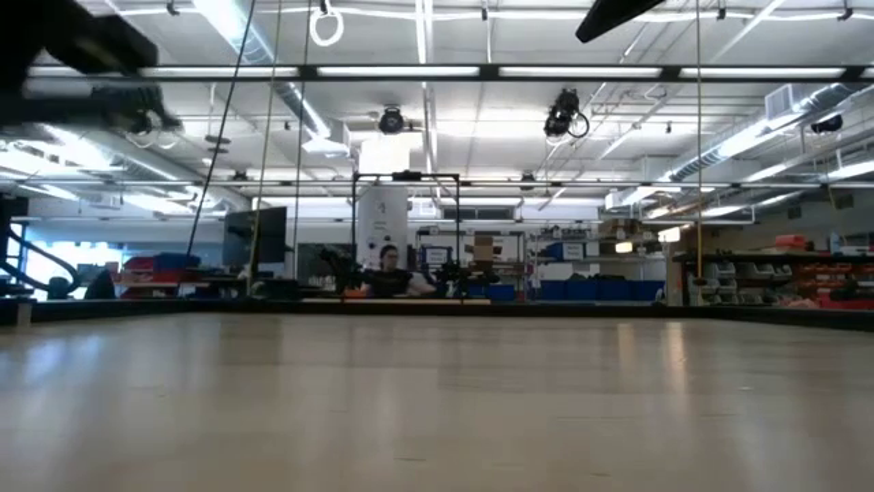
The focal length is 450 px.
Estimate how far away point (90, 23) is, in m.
0.272
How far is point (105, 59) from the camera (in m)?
0.299
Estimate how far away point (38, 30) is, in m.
0.232
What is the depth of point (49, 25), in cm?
23.4
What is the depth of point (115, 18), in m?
0.275
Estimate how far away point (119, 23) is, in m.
0.275
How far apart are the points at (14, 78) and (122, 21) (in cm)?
7.7
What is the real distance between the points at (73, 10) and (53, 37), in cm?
3.2
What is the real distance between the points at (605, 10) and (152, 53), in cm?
30.4
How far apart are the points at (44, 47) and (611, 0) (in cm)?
33.1
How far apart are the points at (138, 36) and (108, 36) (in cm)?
2.3
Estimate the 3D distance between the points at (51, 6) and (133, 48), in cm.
5.4
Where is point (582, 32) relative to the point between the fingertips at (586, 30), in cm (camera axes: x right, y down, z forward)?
0.3, -0.7, 1.7
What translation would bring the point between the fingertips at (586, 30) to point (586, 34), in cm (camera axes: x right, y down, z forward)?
0.6, -0.5, 1.7
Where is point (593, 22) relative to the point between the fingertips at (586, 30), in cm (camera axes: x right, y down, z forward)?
-0.3, 0.5, -2.2
